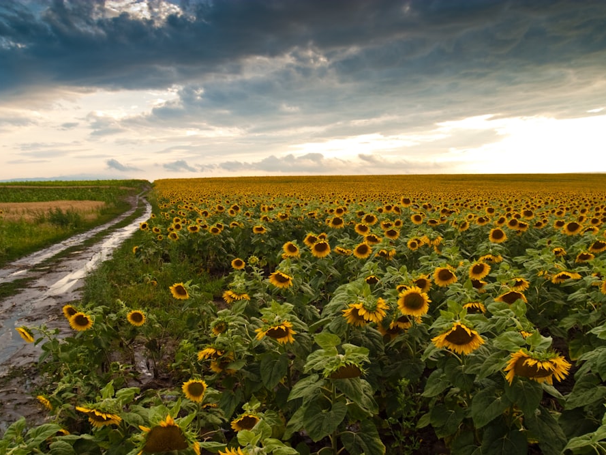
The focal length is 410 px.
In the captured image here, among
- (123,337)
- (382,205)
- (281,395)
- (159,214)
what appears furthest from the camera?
(159,214)

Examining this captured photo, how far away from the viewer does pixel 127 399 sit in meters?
2.77

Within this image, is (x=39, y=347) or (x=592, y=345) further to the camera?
(x=39, y=347)

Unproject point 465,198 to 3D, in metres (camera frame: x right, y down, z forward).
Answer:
(6.93, -1.22, 17.58)

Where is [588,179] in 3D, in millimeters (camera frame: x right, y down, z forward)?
(43341, -7335, 62529)

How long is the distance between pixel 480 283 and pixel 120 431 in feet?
12.1

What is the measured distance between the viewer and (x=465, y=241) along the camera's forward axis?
7853 mm

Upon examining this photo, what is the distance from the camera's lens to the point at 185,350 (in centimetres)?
447

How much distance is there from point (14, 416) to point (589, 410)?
5305 millimetres

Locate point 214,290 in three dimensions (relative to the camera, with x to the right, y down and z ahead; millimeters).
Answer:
(-1787, 1279, 8274)

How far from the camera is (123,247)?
45.0 ft

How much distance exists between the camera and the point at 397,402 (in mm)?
3607

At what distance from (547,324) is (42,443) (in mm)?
4978

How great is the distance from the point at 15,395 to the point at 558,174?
301 feet

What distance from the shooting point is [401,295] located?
3.31 m

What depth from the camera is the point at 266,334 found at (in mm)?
3083

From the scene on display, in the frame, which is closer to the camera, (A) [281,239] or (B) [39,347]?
(B) [39,347]

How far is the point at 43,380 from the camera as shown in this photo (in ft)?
16.5

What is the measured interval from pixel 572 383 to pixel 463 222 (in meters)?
4.03

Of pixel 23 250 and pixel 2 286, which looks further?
pixel 23 250

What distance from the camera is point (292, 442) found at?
3.71m

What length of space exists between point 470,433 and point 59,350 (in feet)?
12.8

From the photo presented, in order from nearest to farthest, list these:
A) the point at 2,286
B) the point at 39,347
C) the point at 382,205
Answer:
the point at 39,347 → the point at 2,286 → the point at 382,205
